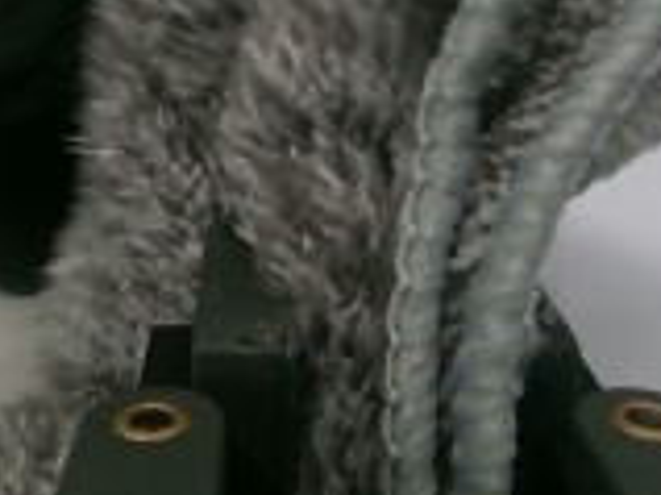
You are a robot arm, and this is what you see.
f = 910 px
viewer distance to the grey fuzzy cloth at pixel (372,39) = 3.3 inches
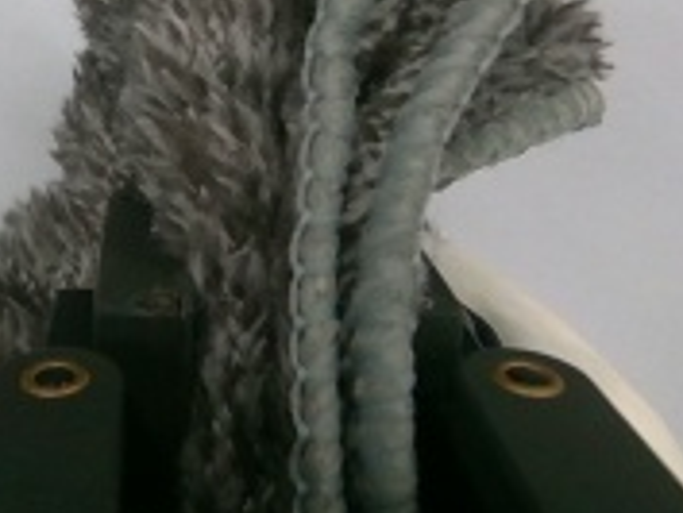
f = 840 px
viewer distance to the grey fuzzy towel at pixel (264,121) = 3.3 inches
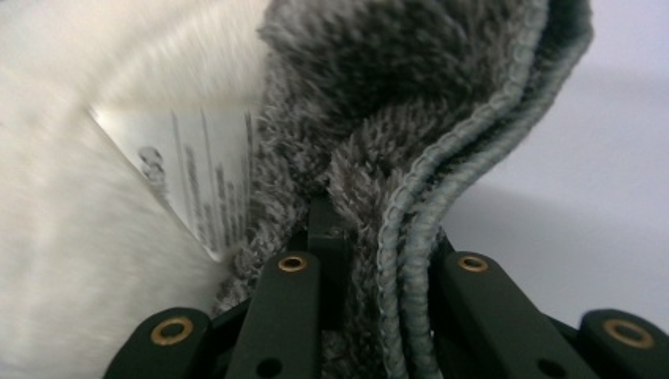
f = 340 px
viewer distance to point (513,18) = 2.6 inches
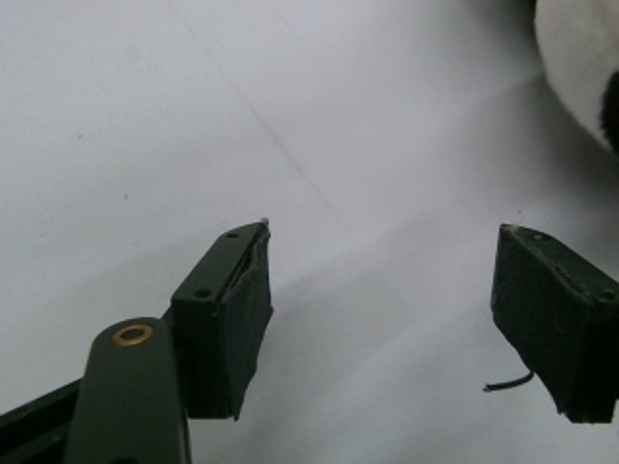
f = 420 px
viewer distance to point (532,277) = 3.2 inches
